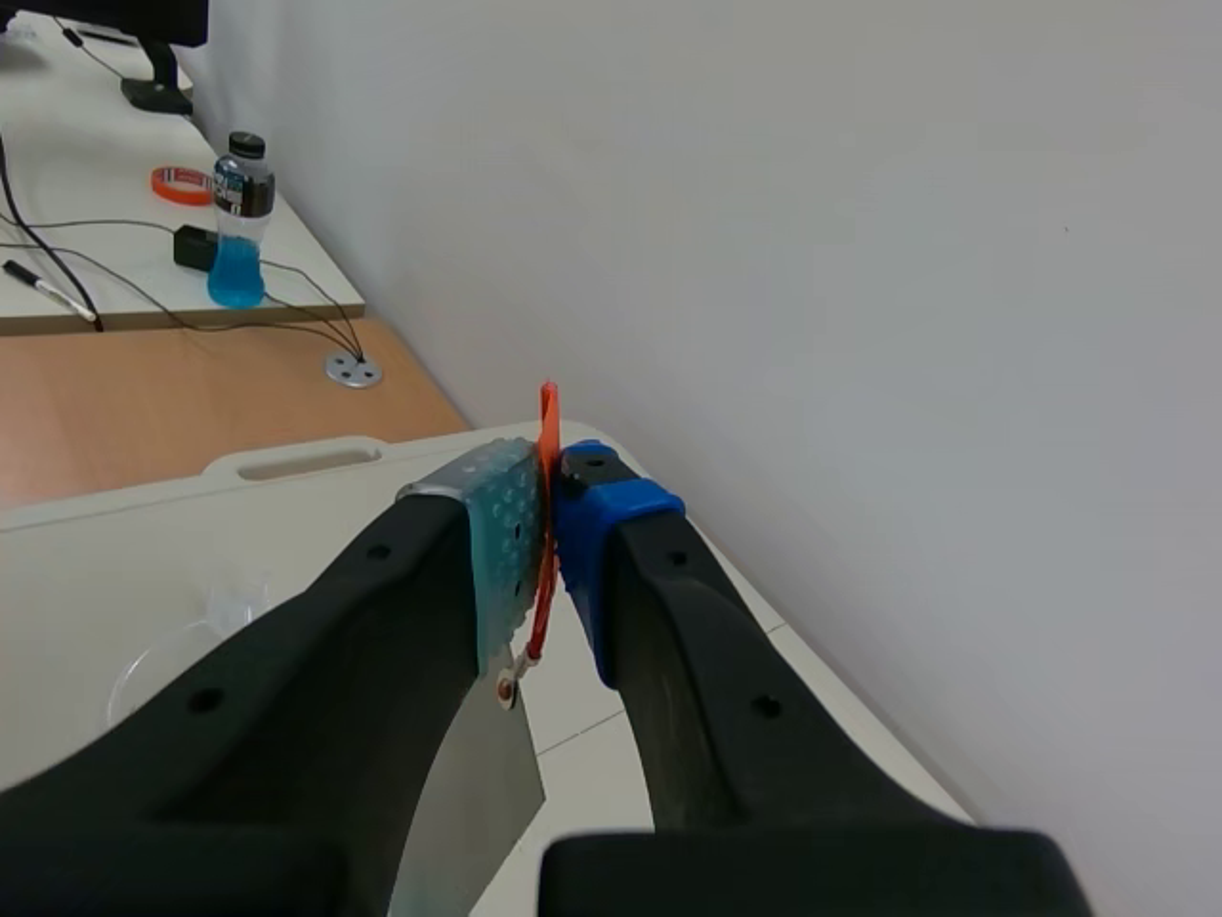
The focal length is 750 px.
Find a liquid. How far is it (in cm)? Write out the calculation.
Location: (235, 281)
Edge pixels: (236, 237), (236, 308)
Span in the image = 308 - 237 = 71 px
Physical span ~ 9.3 cm
Distance from the camera = focal length * physical span / span in the image = 750 * 9.3 / 71 = 98.2 cm
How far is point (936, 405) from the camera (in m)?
0.562
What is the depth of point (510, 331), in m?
0.913
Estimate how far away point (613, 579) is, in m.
0.104
